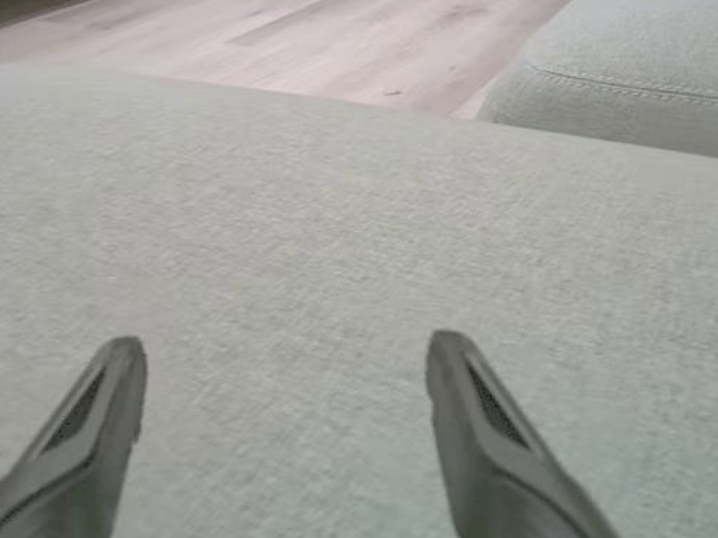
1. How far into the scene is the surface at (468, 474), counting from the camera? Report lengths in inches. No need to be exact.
3 inches
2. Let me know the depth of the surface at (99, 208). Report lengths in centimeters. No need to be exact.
27 centimeters
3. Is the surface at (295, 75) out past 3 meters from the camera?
no
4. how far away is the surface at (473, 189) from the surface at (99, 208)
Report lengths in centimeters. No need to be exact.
15 centimeters
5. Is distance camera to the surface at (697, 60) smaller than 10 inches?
no
